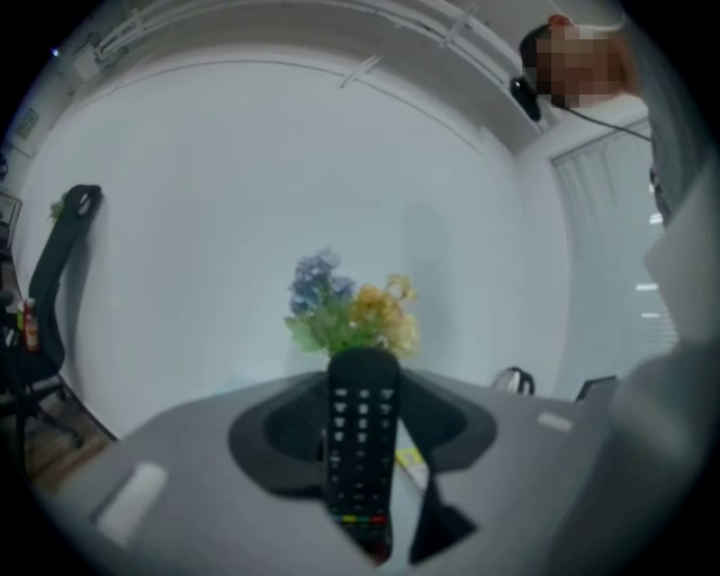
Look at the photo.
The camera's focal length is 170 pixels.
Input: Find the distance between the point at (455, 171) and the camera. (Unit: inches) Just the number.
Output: 26.1
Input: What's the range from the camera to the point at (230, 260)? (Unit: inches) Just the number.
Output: 15.9
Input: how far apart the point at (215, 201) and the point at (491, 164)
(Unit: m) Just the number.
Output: 1.433
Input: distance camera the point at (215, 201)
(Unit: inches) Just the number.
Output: 15.5
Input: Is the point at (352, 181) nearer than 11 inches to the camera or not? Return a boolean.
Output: false
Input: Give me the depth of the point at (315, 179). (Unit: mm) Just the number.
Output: 483
